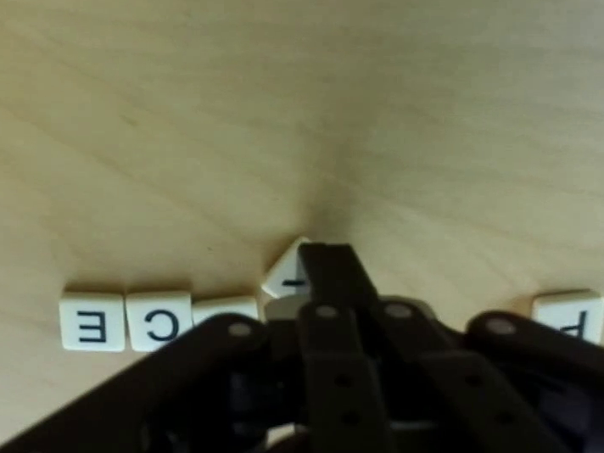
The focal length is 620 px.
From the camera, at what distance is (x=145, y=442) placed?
9.3cm

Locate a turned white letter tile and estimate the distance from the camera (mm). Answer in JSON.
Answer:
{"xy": [284, 277], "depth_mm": 178}

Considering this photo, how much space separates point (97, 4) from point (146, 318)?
3.39 inches

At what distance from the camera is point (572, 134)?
16.8cm

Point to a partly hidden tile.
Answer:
[225,306]

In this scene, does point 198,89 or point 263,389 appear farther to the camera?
point 198,89

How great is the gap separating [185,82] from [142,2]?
0.83 inches

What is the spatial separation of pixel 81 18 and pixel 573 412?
12.9cm

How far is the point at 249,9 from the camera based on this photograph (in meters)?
0.14

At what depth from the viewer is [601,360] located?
4.69 inches

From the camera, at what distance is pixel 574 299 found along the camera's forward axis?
190mm

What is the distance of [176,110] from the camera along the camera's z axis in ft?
0.50

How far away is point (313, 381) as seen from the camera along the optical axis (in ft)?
0.33

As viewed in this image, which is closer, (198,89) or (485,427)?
(485,427)

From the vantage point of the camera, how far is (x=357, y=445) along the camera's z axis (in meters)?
0.08

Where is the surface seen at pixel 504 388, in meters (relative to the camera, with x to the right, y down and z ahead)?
(0.030, 0.025, 0.101)

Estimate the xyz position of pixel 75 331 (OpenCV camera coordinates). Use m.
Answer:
(-0.065, 0.030, 0.174)

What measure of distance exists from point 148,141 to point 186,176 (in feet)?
0.04
